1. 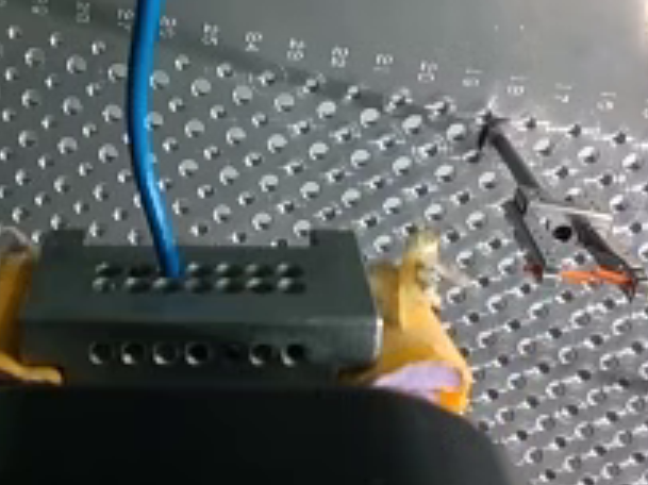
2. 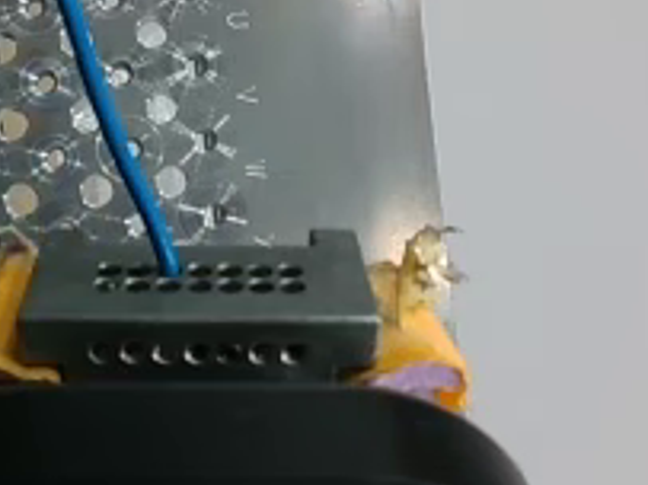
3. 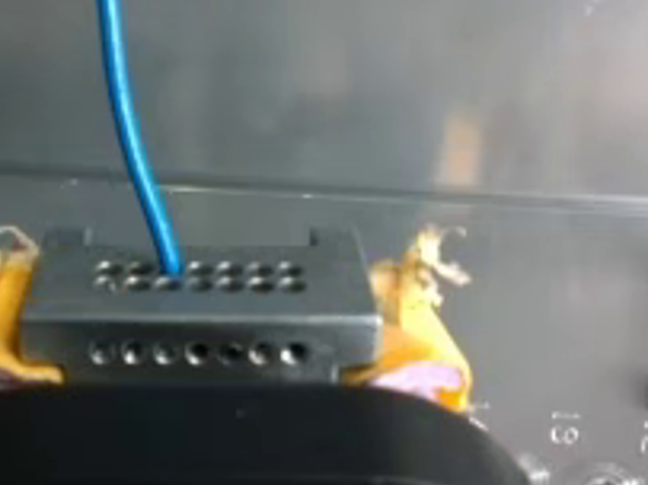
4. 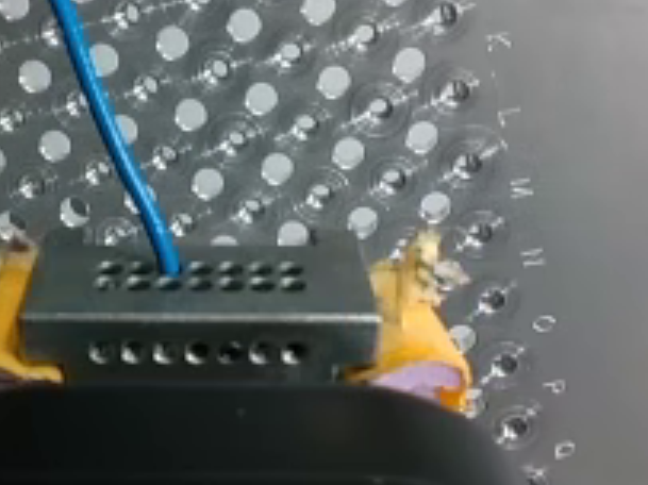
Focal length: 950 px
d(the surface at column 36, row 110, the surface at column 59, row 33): 2.3 cm
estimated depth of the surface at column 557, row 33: 25.6 cm
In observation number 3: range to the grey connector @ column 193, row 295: 11.4 cm
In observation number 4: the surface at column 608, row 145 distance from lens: 26.5 cm
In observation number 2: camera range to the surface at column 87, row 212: 24.6 cm
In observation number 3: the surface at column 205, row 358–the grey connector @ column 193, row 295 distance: 0.8 cm
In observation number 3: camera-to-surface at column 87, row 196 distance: 23.9 cm
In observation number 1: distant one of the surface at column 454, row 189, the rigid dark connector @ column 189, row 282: The surface at column 454, row 189
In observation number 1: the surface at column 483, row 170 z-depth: 46.1 cm
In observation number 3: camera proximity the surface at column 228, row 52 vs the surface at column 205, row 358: The surface at column 205, row 358
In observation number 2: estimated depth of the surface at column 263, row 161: 25.6 cm
